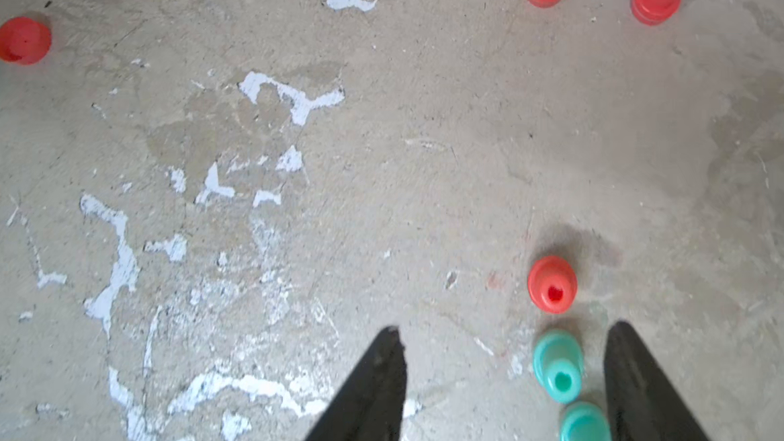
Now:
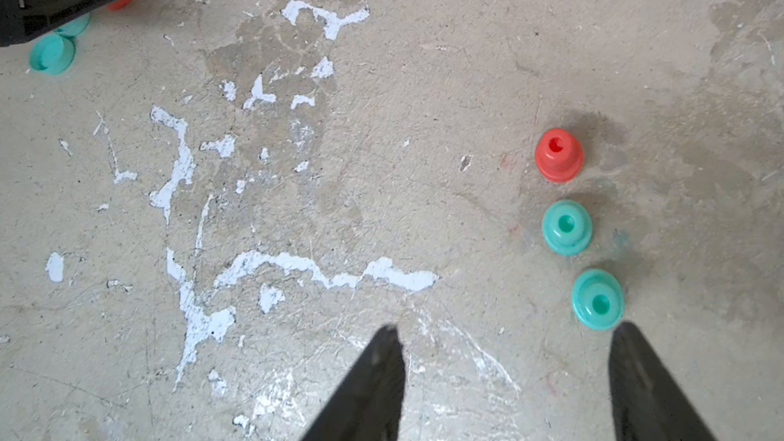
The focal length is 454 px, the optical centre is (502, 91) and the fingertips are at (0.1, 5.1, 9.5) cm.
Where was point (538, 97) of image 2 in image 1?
[530, 209]
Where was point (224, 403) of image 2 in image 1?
out of view
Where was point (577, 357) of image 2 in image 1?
out of view
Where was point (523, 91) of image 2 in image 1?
[514, 202]
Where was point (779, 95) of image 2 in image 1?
[770, 222]
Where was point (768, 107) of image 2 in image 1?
[759, 234]
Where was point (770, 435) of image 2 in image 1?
out of view
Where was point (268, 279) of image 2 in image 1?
[231, 406]
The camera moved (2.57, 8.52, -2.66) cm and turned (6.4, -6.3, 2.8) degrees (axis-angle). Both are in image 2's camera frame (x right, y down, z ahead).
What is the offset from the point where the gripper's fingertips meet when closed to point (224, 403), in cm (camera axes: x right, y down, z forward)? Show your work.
In image 1: out of view, so can't triangulate
Estimated depth ~ 24.1 cm
Right of the camera ~ -14.8 cm
Down from the camera ~ 15.4 cm
Offset = (right, down, depth) - fingertips = (-14.8, 15.4, 24.1) - (0.1, 5.1, 9.5) = (-14.9, 10.3, 14.6) cm
Would the fingertips close on that exact spot? no
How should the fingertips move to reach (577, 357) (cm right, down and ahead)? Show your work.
In image 1: out of view, so can't triangulate
Estimated depth ~ 22.8 cm
Right of the camera ~ 3.8 cm
Down from the camera ~ 12.4 cm
Offset = (right, down, depth) - fingertips = (3.8, 12.4, 22.8) - (0.1, 5.1, 9.5) = (3.7, 7.3, 13.3) cm
Would the fingertips close on that exact spot? no
